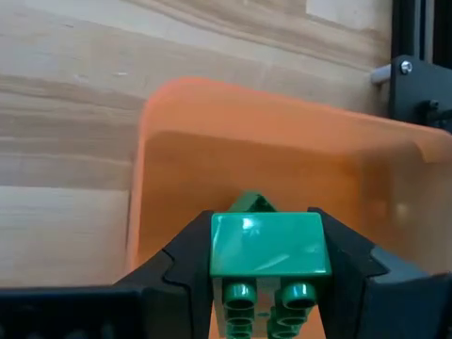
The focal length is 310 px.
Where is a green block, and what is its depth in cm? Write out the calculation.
Position in the image: (268, 264)
Opposite edges: (211, 274), (330, 274)
Span in the image = 330 − 211 = 119 px
True span ≈ 2.8 cm
Distance from the camera = focal length × true span ÷ span in the image = 310 × 2.8 ÷ 119 = 7.3 cm
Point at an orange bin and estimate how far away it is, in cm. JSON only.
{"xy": [235, 139], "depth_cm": 19.4}
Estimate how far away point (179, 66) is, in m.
0.180
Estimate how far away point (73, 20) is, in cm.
15.7
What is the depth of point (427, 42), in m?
0.259
